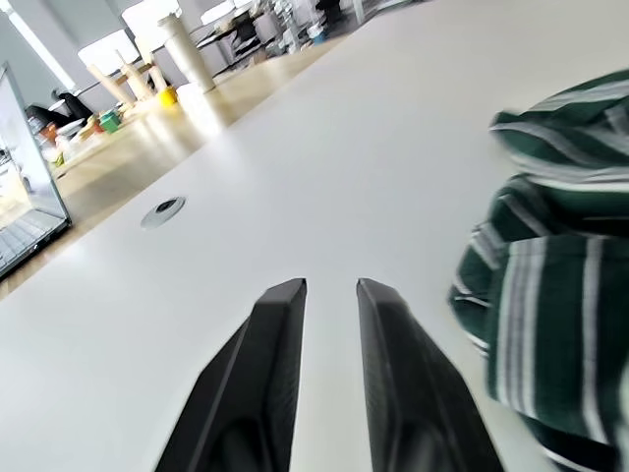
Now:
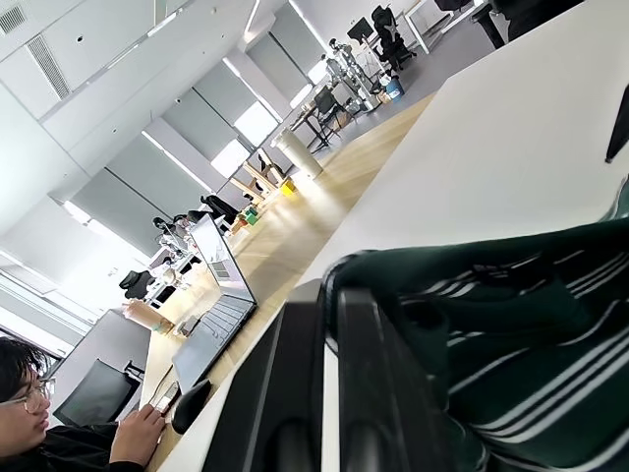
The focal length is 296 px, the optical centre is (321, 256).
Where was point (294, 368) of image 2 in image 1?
on the gripper
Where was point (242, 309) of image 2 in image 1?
[47, 227]
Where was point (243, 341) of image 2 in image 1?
[34, 267]
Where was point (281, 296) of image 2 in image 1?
[106, 215]
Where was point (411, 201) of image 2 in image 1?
[301, 126]
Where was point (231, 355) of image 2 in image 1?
[11, 283]
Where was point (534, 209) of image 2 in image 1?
[426, 148]
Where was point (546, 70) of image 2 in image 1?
[466, 28]
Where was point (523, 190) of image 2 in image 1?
[419, 128]
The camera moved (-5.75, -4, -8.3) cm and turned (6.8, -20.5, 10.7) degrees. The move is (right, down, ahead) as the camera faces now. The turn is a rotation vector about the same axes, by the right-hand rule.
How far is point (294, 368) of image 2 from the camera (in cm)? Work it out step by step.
In image 1: it moves with the camera, so can't triangulate
Depth: about 6.3 cm
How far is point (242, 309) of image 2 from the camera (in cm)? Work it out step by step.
In image 1: (47, 227)
Lens distortion: small
Corrected for the turn = (47, 227) rotated by (-6.8, 20.5, -10.7) degrees = (201, 297)
Parallax in x = 201 - 242 = -41 px
Pixels from centre = 201 - 321 = -120 px
Depth = (focal length * move right - pixels from centre * move ahead) / parallax = (296 * (-5.75) - (-120) * (-8.3)) / (-41) = (-1702 - 996) / (-41) = -2698 / (-41) = 65.8 cm
